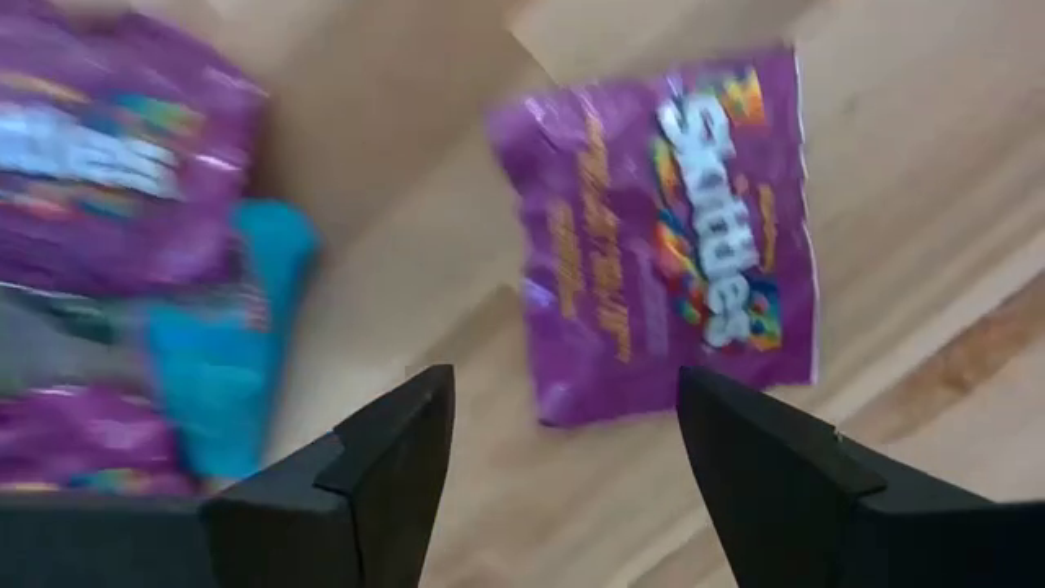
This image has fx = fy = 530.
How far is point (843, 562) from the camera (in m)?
0.060
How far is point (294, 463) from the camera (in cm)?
6.6
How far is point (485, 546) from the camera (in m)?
0.157
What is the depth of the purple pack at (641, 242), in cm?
13.3
